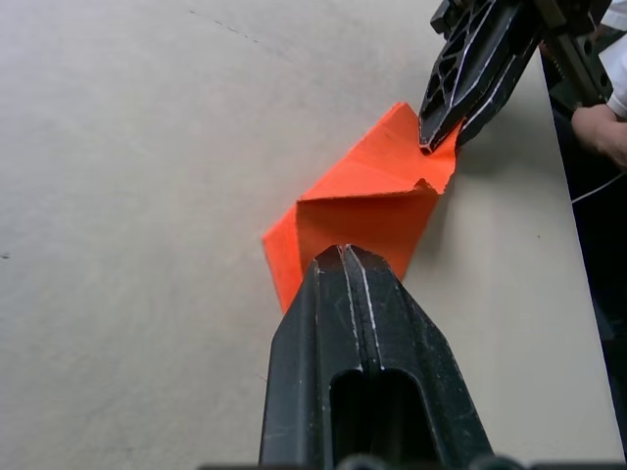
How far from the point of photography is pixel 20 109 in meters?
0.10

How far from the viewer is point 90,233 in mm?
94

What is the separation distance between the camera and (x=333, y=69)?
17.2 cm

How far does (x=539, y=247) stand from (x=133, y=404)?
0.16m

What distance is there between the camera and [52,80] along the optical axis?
11.4 centimetres

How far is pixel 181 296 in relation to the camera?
9.4cm

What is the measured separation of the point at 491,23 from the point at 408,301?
0.14 meters

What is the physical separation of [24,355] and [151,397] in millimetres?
26

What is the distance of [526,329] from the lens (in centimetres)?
13.2

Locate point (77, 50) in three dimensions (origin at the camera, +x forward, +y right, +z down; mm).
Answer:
(124, -77, -60)

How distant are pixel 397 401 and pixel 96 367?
0.06 metres

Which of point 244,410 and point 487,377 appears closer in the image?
point 244,410

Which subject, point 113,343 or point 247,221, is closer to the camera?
point 113,343

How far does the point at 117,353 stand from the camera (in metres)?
0.08

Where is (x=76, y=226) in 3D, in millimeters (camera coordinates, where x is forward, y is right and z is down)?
(93, -58, -2)

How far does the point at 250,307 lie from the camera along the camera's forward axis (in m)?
0.10

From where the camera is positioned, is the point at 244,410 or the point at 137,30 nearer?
the point at 244,410

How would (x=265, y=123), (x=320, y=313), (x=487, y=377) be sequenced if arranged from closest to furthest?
(x=320, y=313) → (x=487, y=377) → (x=265, y=123)

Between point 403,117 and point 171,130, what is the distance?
98 mm

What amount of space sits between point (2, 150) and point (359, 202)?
0.315 ft

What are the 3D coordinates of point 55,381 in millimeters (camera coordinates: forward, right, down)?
(76, -51, 29)

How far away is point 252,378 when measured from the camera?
0.294 ft

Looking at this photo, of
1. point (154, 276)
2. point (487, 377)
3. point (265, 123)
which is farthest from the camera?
point (265, 123)
